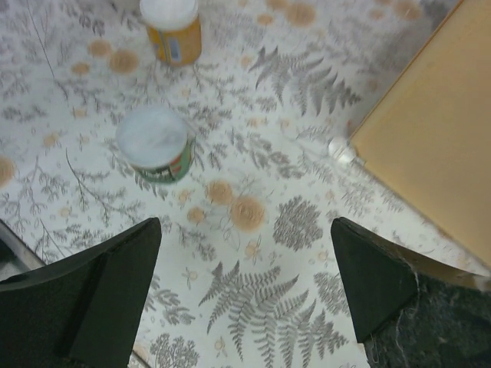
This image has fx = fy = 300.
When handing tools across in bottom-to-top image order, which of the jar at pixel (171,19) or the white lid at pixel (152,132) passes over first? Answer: the white lid
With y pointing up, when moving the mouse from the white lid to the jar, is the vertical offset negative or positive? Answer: positive
